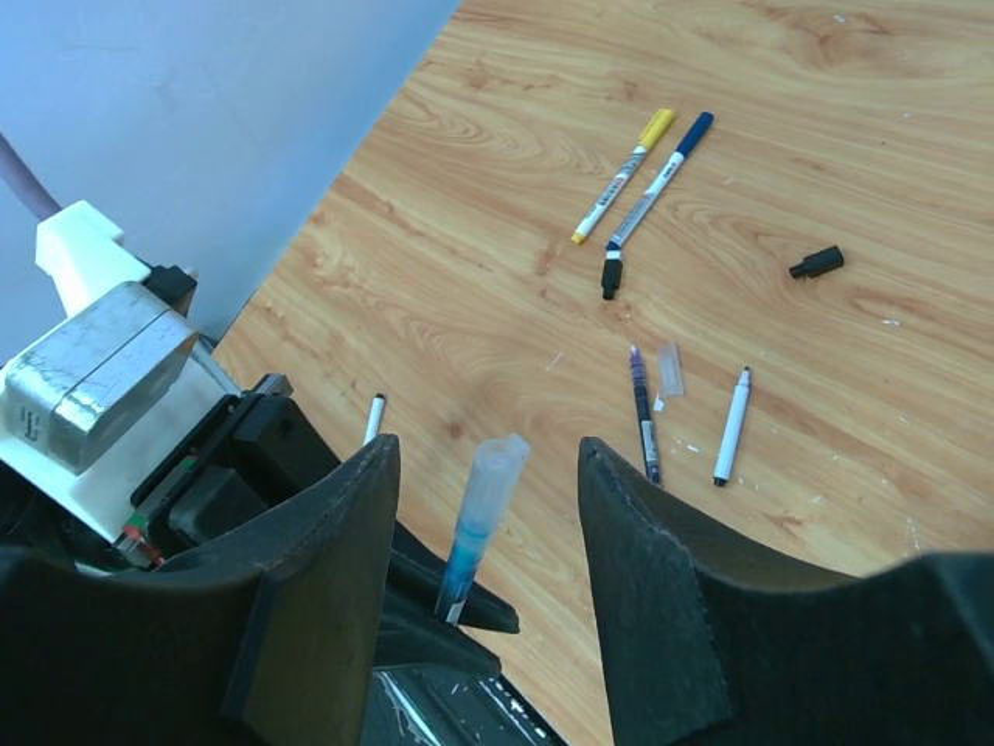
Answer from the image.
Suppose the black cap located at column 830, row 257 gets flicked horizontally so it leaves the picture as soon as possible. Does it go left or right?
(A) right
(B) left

A

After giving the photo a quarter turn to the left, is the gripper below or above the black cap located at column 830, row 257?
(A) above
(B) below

B

